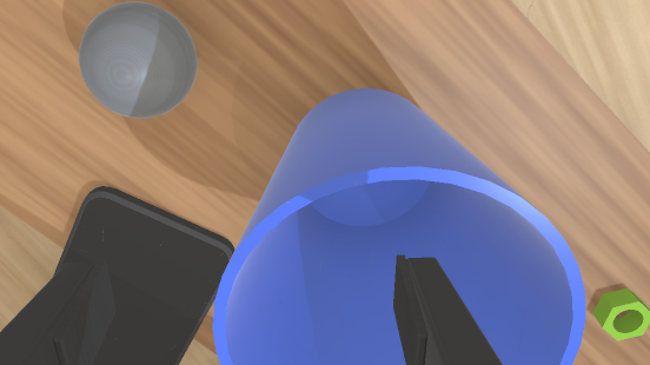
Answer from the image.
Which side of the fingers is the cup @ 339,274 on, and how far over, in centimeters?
2.3 centimeters right.
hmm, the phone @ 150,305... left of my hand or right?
Left.
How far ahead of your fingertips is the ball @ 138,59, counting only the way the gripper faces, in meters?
0.093 meters.
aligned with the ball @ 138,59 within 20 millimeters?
No.
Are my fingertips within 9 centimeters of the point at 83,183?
No.
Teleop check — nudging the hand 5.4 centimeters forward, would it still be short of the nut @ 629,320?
Yes.
